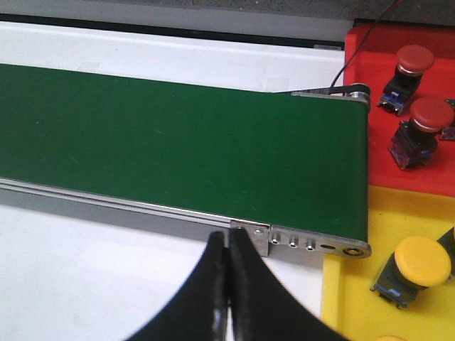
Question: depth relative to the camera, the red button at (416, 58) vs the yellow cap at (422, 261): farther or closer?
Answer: Farther.

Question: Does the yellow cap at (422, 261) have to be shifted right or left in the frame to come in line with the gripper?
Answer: Left.

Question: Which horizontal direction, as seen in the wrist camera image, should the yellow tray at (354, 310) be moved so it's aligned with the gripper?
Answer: Left.

